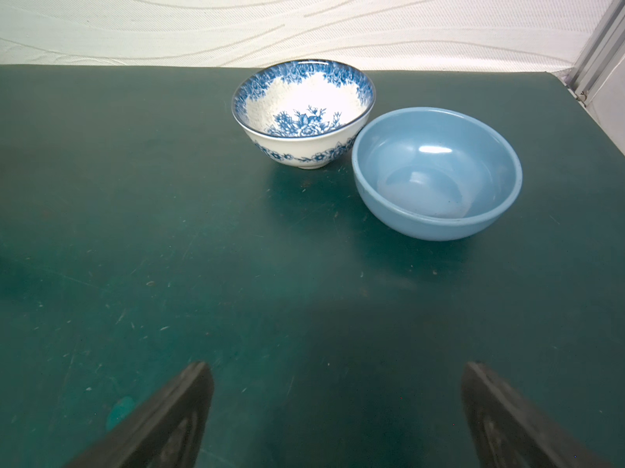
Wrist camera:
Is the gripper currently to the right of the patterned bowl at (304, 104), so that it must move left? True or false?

True.

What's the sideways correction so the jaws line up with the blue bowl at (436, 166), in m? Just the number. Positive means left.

-0.095

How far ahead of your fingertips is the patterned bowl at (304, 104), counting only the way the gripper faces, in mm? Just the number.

234

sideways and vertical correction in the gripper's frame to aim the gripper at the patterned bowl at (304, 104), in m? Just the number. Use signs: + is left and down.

(0.030, -0.073)

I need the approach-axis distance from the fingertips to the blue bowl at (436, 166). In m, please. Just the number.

0.178

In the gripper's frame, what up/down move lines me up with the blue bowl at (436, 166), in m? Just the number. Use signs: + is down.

-0.027

